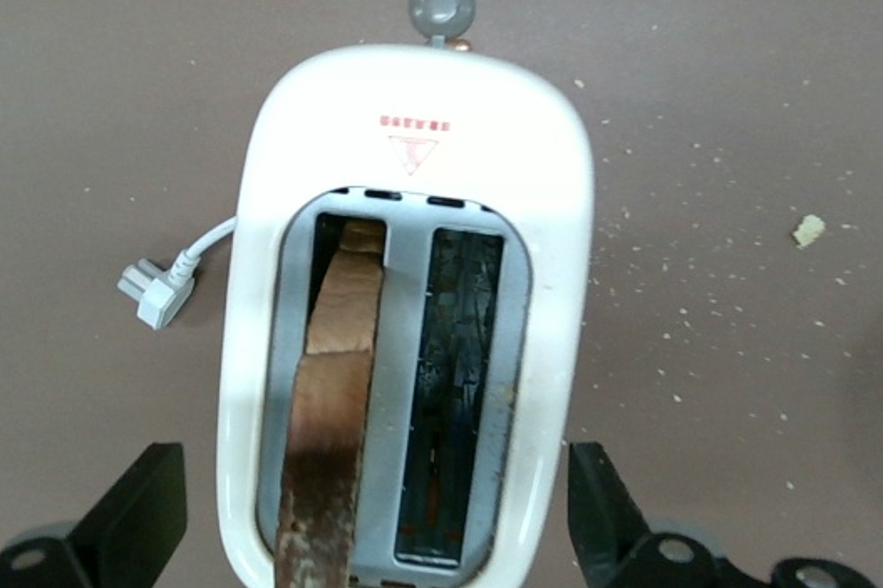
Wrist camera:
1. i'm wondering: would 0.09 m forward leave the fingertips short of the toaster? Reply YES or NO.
NO
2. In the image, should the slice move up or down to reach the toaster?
up
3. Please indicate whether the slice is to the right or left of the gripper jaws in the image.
left
